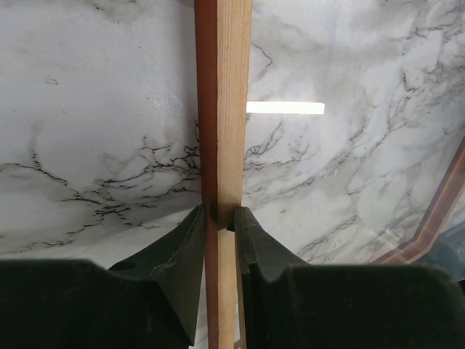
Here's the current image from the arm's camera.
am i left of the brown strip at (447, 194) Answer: Yes.
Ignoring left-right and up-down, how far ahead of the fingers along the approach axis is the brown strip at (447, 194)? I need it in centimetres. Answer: 13.7cm.
